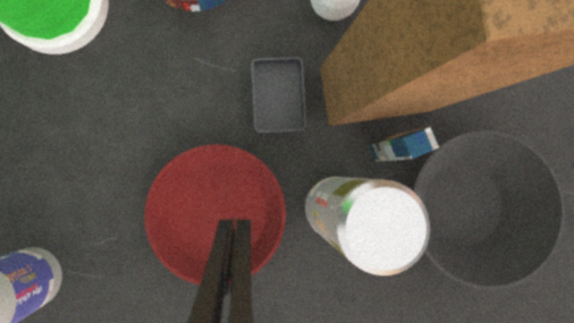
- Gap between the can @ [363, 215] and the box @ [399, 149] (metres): 0.028
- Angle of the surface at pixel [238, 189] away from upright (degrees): 90
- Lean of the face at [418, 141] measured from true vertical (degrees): 90
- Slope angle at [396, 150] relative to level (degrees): 90
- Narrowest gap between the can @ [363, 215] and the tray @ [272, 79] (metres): 0.046
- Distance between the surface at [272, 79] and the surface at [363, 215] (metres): 0.174
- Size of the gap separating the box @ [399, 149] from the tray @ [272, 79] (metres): 0.059
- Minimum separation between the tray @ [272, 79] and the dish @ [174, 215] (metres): 0.020
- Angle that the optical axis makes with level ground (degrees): 84
